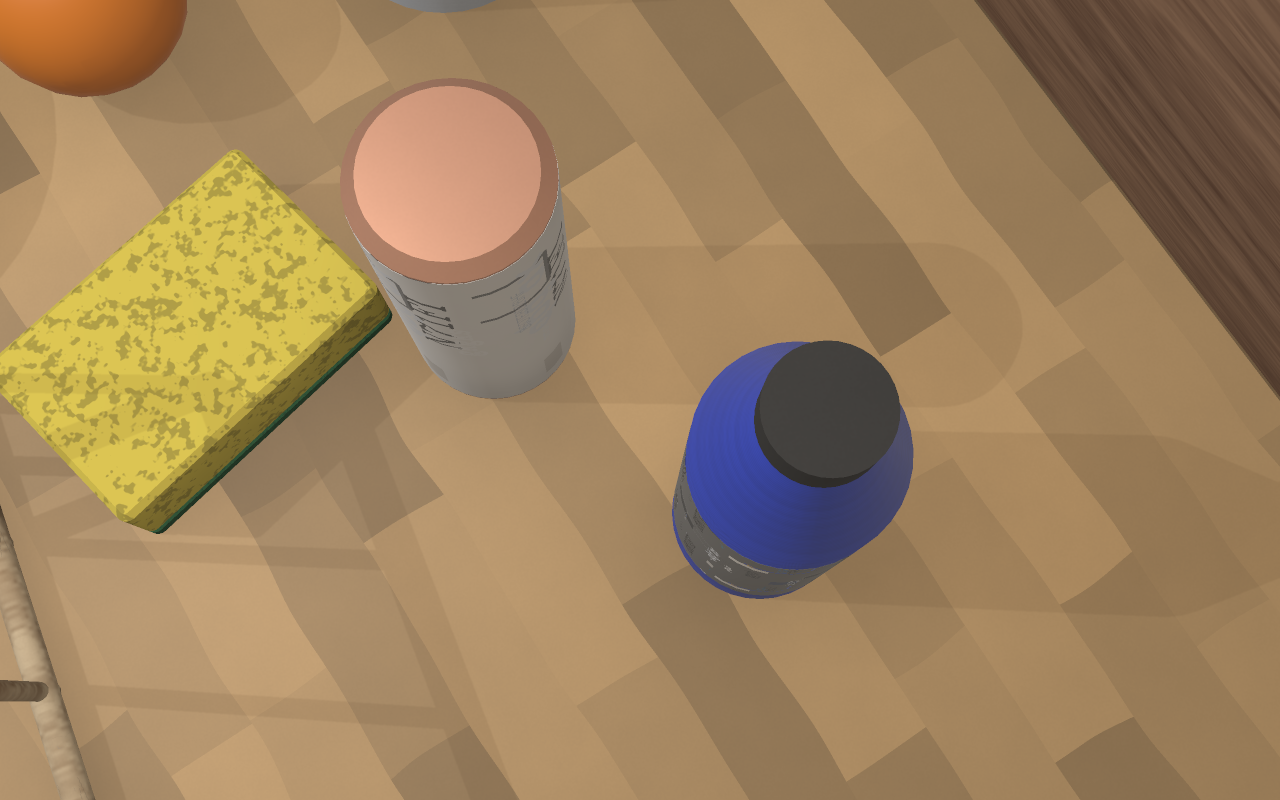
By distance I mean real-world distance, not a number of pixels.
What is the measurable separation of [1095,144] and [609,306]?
8.48 inches

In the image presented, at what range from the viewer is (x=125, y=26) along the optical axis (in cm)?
43.5

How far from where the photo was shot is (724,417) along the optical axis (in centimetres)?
32.8

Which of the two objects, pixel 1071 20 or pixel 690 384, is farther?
pixel 1071 20

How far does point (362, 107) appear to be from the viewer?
479 millimetres

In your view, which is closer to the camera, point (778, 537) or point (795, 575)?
point (778, 537)

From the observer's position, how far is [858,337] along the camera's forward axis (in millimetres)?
464

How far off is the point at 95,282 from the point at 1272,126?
0.38 m

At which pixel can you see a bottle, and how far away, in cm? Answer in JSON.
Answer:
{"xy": [790, 467], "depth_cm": 29.4}

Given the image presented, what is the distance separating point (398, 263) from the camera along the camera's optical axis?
33.0 cm

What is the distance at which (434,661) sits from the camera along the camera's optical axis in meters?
0.44

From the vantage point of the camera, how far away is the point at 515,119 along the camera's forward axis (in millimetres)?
335

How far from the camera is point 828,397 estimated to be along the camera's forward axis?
0.29m

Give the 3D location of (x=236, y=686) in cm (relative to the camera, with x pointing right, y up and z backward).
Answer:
(-12.7, -9.0, -43.6)

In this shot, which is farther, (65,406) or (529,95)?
(529,95)

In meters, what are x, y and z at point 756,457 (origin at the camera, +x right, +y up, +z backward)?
(0.026, -0.013, -0.314)

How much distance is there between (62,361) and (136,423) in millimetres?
31

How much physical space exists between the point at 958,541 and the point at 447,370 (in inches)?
6.82
